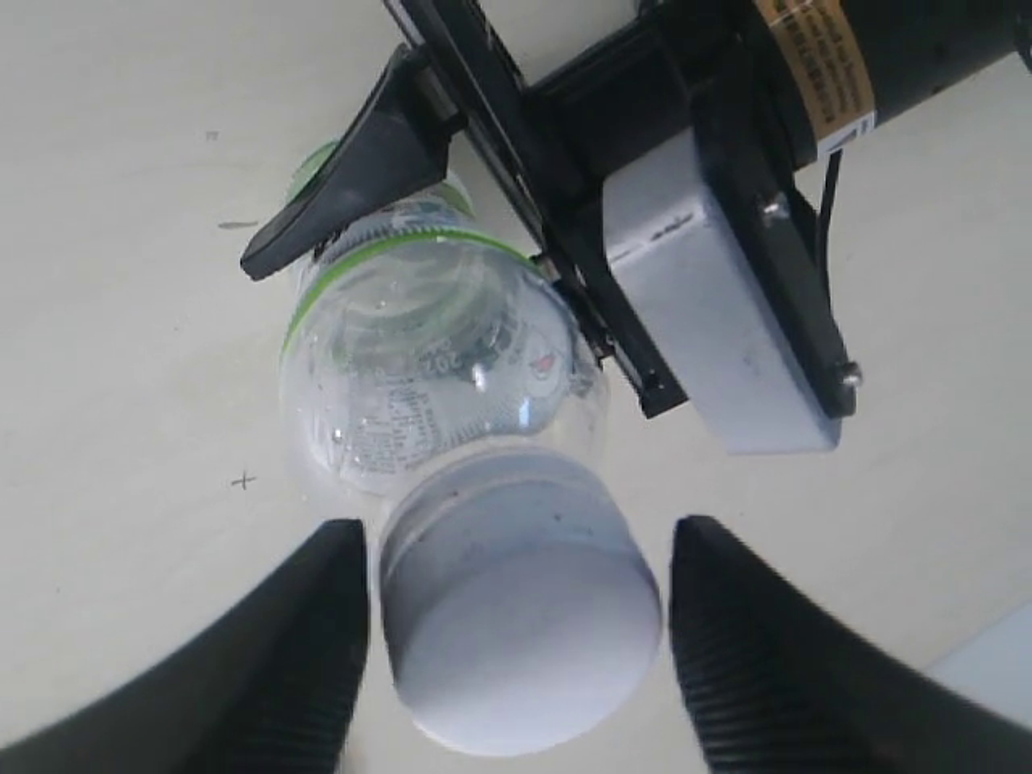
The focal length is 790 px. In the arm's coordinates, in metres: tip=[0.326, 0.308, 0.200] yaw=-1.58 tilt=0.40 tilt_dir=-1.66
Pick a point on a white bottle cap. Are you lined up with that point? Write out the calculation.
White bottle cap: pixel (524, 620)
Spot straight below the gripper: (524, 581)
Gap right in the picture ~ -0.004 m
Gap up in the picture ~ 0.001 m
Picture right, in the arm's axes = (cos(yaw), sin(yaw)) = (cos(-1.58), sin(-1.58)) = (-0.009, -1.000)
Picture up, in the arm's axes = (-sin(yaw), cos(yaw)) = (1.000, -0.009)
Move = gap right * picture right + gap up * picture up = -0.004 * (-0.009, -1.000) + 0.001 * (1.000, -0.009) = (0.001, 0.004) m
New position = tip + move = (0.326, 0.308) + (0.001, 0.004) = (0.327, 0.312) m
Distance to move = sqrt(0.001**2 + 0.004**2) = 0.004 m
Lined up (within 0.02 m)? 0.004 < 0.02, so yes
